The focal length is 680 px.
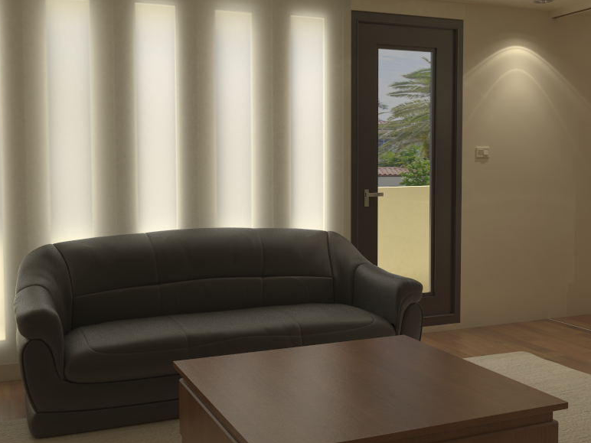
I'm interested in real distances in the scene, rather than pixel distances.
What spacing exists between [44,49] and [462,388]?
123 inches

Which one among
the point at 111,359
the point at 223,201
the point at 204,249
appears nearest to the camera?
the point at 111,359

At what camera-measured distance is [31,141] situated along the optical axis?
4.10 meters

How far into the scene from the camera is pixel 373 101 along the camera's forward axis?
16.8 feet

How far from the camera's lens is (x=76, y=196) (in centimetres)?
424

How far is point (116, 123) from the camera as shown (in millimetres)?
4308

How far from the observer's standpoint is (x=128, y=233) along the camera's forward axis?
440cm

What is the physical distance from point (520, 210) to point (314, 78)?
217cm

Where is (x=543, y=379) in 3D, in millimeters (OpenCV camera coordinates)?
(1526, 972, 4312)

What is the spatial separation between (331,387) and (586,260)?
4225mm

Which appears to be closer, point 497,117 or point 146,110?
point 146,110

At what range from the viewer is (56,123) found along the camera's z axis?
4154 millimetres

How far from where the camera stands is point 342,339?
3.91 meters

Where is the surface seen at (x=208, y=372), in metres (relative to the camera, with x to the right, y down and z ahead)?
(-0.36, 0.62, 2.81)

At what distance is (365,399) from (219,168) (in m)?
2.46

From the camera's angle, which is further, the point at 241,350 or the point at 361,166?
the point at 361,166

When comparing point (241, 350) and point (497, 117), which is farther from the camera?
point (497, 117)

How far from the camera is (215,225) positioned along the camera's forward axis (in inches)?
183

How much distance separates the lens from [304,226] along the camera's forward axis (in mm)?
4921

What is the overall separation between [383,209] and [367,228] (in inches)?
8.5

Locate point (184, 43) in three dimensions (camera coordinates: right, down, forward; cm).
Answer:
(-74, -119, 445)

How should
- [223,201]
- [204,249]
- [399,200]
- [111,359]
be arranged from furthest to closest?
[399,200] > [223,201] > [204,249] > [111,359]

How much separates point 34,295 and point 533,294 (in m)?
4.13
